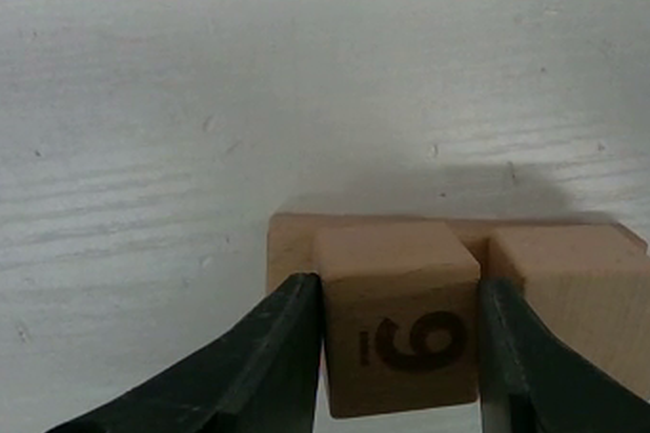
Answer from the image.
Relative to the gripper, is the flat slab @ 296,245 positioned on the left or the right in this image?
a) right
b) left
b)
Across the image, toward the flat slab @ 296,245, which way does the pale tan cube @ 403,344 need to go? Left or right?
a) right
b) left
b)
Does 0.0096 m of forward motion undershoot the flat slab @ 296,245, in terms of where the gripper's fingertips end up?
a) Yes
b) No
a)
Compared to the flat slab @ 296,245, which way vertically is the pale tan cube @ 403,344 in the image, down or up?
a) down
b) up
a)
